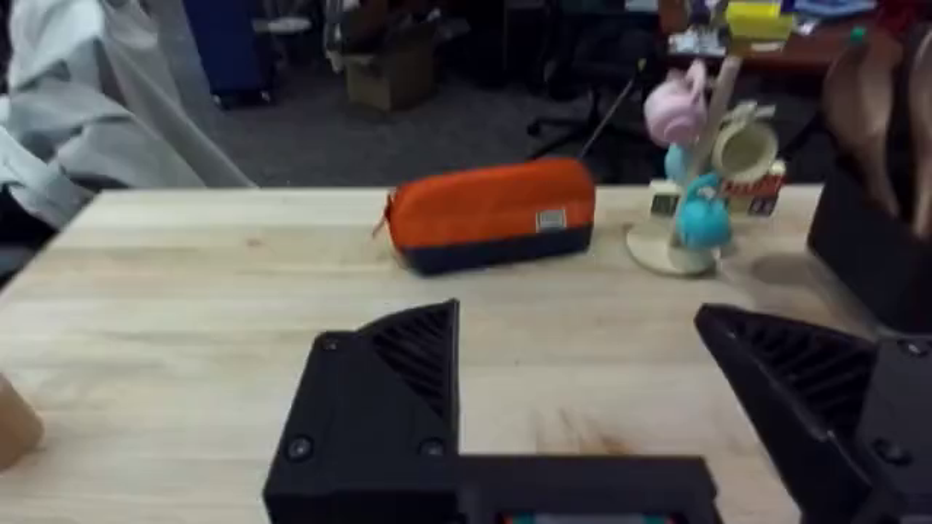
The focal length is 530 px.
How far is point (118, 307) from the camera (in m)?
0.550
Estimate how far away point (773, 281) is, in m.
0.570
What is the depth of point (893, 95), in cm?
44.8
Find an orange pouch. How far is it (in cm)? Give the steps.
Pixel: (506, 213)
Opposite edges: (390, 231), (594, 200)
Apparent span = sqrt((594 - 390)**2 + (231 - 200)**2) = 206 px
Real span ~ 23.2 cm
Distance = focal length * real span / apparent span = 530 * 23.2 / 206 = 59.7 cm
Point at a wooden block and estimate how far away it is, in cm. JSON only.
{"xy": [21, 424], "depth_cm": 41.1}
